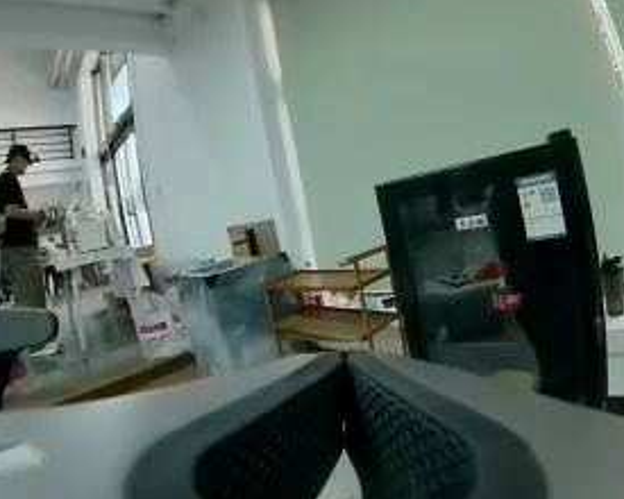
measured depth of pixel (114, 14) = 215 centimetres
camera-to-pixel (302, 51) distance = 183 centimetres
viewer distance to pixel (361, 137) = 171 centimetres
